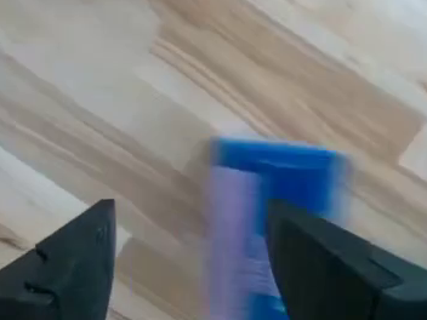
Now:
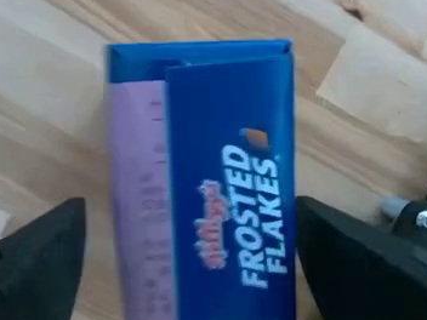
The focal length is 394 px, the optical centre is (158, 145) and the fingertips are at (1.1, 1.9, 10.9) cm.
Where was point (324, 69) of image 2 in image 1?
[406, 142]
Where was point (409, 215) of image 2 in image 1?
out of view
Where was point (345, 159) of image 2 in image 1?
[419, 220]
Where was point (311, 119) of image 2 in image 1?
[390, 183]
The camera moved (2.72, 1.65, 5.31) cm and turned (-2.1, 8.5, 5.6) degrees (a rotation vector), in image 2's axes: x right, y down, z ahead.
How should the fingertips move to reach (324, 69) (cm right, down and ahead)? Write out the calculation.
Same point in image 1: (406, 142)
Lens distortion: small
With the camera's turn undone = (406, 142) rotated by (2.1, -8.5, -5.6) degrees = (329, 109)
Parallax in y = 109 - 69 = 40 px
Pixels from centre = 109 - 145 = -36 px
Depth = (focal length * move down - pixels from centre * move ahead) / parallax = (394 * 1.65 - (-36) * 5.31) / 40 = (650.1 - (-191.16)) / 40 = 841.26 / 40 = 21.0 cm
Right of the camera = (x - centre x) * depth / focal length = (324 - 158) * 21.0 / 394 = 8.8 cm
Down from the camera = (y - centre y) * depth / focal length = (69 - 145) * 21.0 / 394 = -4.1 cm
Offset = (right, down, depth) - fingertips = (8.8, -4.1, 21.0) - (1.1, 1.9, 10.9) = (7.7, -6.0, 10.1) cm
Between the fingers? no
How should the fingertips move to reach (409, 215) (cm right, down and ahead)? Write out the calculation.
Same point in image 1: out of view, so can't triangulate
Depth by eye ~ 20.3 cm
Right of the camera ~ 13.1 cm
Down from the camera ~ 3.6 cm
Offset = (right, down, depth) - fingertips = (13.1, 3.6, 20.3) - (1.1, 1.9, 10.9) = (12.0, 1.7, 9.4) cm
Between the fingers? no
